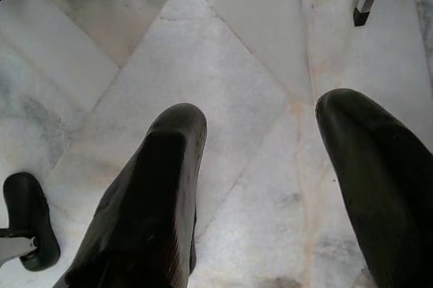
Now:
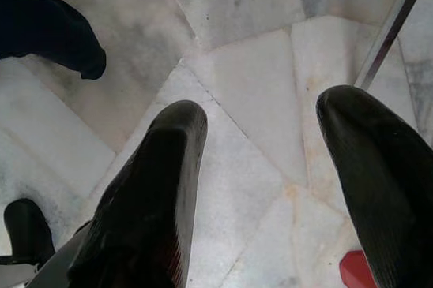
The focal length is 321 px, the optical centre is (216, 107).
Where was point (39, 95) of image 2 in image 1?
[43, 9]
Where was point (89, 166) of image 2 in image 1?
[93, 80]
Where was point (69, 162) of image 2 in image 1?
[73, 76]
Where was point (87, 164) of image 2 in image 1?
[91, 78]
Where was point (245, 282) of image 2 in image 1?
[248, 198]
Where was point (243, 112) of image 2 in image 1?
[248, 28]
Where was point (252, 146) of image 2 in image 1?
[256, 62]
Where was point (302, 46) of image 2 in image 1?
out of view
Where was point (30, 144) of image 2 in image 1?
[34, 57]
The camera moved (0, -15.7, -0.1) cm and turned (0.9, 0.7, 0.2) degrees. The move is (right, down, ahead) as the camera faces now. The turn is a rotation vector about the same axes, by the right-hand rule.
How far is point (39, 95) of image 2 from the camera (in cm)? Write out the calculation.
In image 1: (43, 9)
Lens distortion: small
With the camera's turn undone = (43, 9) rotated by (-0.9, -0.7, -0.2) degrees = (38, 14)
Disparity in y = 14 - 95 = -81 px
Pixels from centre = 14 - 107 = -93 px
Depth = (focal length * move down - pixels from centre * move ahead) / disparity = (321 * (-15.7) - (-93) * (-0.1)) / (-81) = (-5039.7 - 9.3) / (-81) = -5049 / (-81) = 62.3 cm
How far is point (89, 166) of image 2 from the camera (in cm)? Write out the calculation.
In image 1: (93, 80)
Lens distortion: small
With the camera's turn undone = (93, 80) rotated by (-0.9, -0.7, -0.2) degrees = (89, 85)
Disparity in y = 85 - 166 = -81 px
Pixels from centre = 85 - 107 = -22 px
Depth = (focal length * move down - pixels from centre * move ahead) / disparity = (321 * (-15.7) - (-22) * (-0.1)) / (-81) = (-5039.7 - 2.2) / (-81) = -5041.9 / (-81) = 62.2 cm
